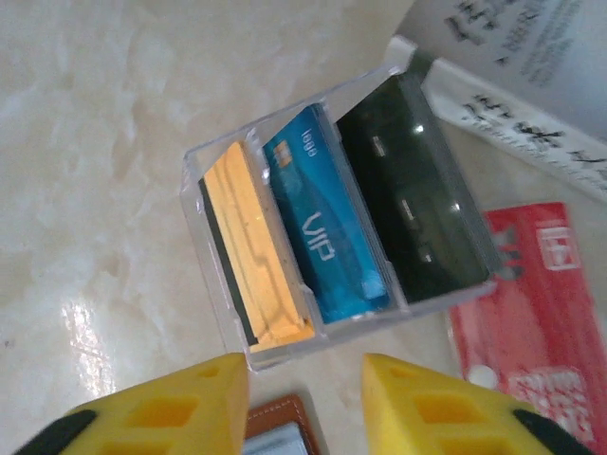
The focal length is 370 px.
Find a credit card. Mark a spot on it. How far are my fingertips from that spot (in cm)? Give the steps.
Where the fingertips would meet: at (306, 372), depth: about 9.3 cm
Credit card: at (338, 265), depth: about 15.8 cm
Forward = object depth - fingertip depth = 15.8 - 9.3 = 6.5 cm
Right of the fingertips: about 1.4 cm
Down from the fingertips: about -2.1 cm
Straight-line distance = sqrt(forward^2 + right^2 + down^2) = sqrt(6.5^2 + 1.4^2 + (-2.1)^2) = 7.0 cm
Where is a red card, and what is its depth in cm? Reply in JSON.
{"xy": [527, 338], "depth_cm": 18.7}
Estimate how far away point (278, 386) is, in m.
0.194
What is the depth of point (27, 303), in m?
0.203
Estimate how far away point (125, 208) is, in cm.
21.4
